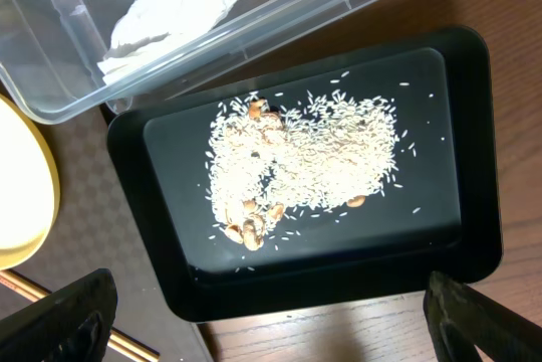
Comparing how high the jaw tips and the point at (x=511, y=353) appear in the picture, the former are higher.
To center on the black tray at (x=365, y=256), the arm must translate right.
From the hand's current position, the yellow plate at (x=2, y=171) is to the left.
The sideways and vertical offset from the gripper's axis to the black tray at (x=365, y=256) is 8.9 centimetres right and 11.4 centimetres down.
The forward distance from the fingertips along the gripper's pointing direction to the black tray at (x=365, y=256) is 16.7 centimetres.
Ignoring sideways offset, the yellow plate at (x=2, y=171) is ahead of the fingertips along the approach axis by 20.7 centimetres.
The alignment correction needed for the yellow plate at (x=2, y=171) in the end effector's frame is 25.1 centimetres left and 4.8 centimetres down.
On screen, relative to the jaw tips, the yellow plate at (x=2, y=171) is higher.
